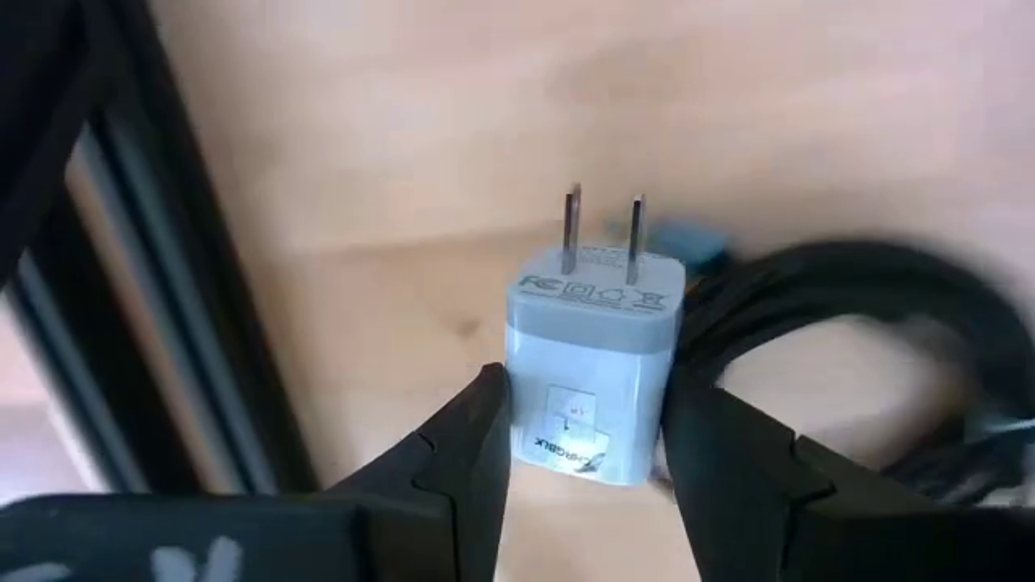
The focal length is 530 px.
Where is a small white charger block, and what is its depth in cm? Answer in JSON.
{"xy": [594, 296], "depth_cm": 9.3}
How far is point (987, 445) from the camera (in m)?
0.131
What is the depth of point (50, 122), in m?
0.120
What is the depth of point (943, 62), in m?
0.111
